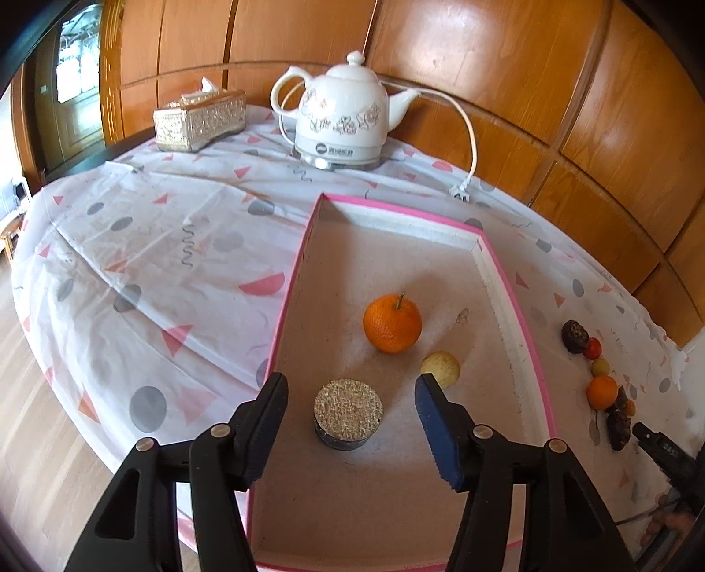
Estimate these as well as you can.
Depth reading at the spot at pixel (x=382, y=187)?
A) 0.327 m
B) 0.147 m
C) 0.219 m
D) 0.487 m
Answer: A
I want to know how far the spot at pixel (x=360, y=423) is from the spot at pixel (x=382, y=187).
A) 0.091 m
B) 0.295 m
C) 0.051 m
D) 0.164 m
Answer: B
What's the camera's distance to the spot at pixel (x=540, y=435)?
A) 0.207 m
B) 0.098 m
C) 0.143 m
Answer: C
